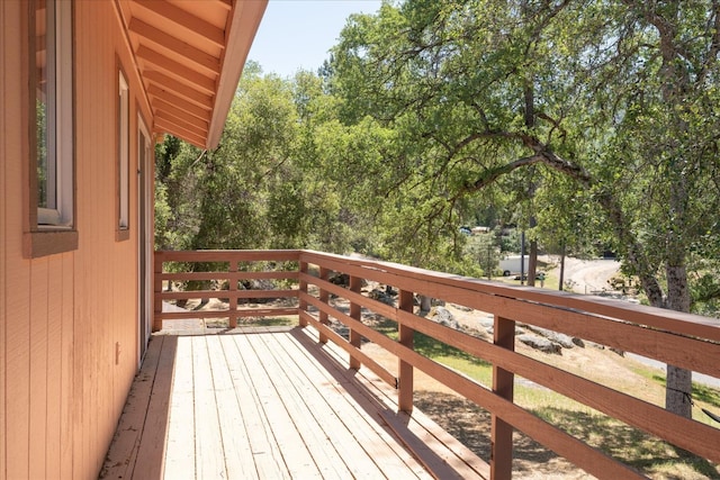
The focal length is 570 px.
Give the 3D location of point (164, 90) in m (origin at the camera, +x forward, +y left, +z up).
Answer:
(5.24, 1.80, 1.38)

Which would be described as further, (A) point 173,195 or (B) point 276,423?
(A) point 173,195

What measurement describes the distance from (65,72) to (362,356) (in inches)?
122

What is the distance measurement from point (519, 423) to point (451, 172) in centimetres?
740

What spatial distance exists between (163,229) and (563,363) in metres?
11.0

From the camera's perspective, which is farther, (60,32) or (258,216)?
(258,216)

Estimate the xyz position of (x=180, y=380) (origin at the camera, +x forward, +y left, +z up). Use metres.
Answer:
(4.67, 1.47, -1.16)

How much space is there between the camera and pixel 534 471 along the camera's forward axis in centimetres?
629

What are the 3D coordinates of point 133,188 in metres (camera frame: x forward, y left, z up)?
(4.38, 1.75, 0.40)

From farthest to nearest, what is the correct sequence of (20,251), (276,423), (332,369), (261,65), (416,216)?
(261,65) → (416,216) → (332,369) → (276,423) → (20,251)

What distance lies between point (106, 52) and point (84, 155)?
0.87 metres

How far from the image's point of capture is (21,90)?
4.59 feet

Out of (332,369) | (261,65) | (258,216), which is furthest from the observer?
(261,65)

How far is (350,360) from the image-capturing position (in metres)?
4.94

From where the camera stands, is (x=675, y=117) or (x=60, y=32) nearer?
(x=60, y=32)

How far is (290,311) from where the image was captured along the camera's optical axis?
7.22m

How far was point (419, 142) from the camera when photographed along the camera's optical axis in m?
9.31

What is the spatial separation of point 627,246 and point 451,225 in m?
4.24

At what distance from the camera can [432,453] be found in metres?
3.02

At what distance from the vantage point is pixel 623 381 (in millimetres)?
14875

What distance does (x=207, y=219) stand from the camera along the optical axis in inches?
523

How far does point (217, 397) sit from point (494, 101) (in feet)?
22.7

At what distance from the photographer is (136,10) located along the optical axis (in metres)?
3.47
